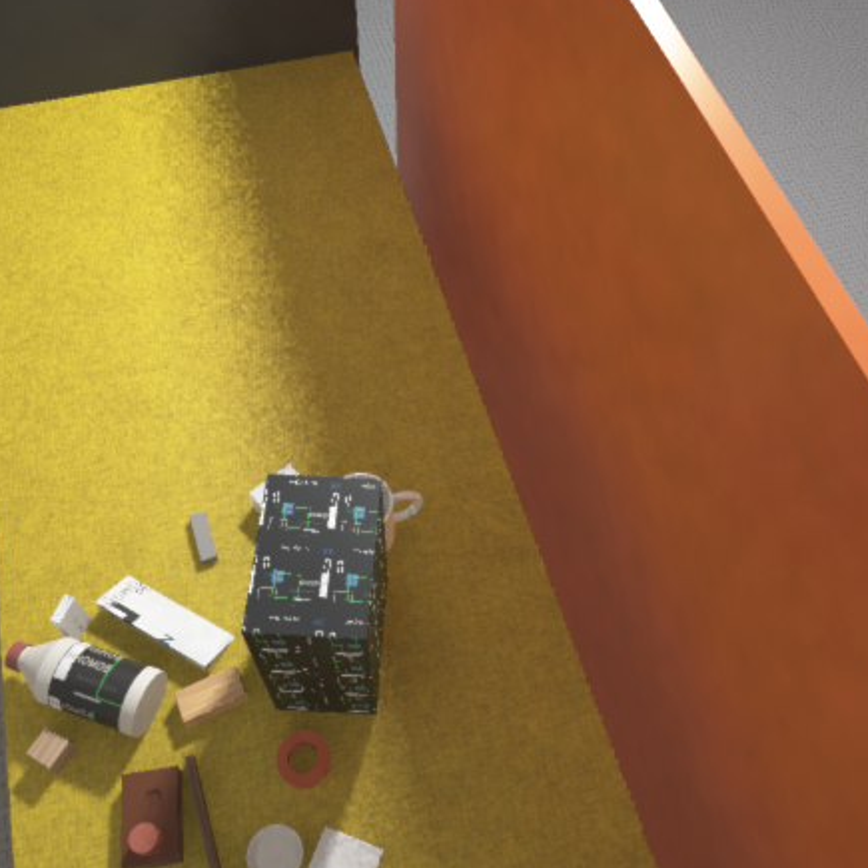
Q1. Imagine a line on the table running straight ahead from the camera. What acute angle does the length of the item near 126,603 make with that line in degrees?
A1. 63 degrees

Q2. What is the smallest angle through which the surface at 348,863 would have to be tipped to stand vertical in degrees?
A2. 90 degrees

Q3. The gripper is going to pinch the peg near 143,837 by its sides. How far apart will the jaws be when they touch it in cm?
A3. 3 cm

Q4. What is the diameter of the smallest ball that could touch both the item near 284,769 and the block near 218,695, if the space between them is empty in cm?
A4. 6 cm

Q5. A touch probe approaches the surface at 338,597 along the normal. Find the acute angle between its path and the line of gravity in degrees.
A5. 0 degrees

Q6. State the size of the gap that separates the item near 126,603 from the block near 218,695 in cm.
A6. 1 cm

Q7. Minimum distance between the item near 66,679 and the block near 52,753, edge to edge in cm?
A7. 2 cm

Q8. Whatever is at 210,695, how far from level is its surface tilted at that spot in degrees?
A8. 1 degree

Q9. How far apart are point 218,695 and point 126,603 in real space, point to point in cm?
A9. 16 cm

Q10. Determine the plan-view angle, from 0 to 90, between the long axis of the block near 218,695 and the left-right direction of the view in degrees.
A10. 26 degrees

